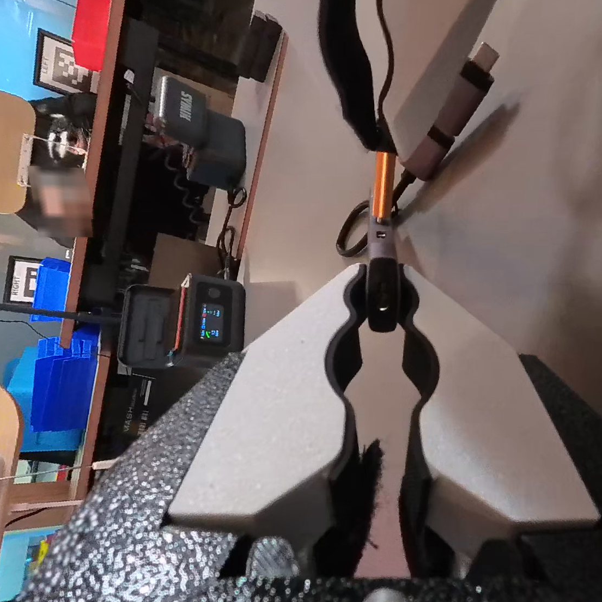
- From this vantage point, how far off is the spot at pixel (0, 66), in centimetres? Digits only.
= 327.4
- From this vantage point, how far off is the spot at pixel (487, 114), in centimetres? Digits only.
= 16.6
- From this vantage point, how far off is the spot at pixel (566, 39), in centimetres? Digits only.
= 13.6
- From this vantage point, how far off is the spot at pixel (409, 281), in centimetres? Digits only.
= 11.8
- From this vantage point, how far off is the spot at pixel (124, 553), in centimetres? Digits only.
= 6.4
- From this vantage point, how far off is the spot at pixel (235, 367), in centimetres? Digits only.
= 9.5
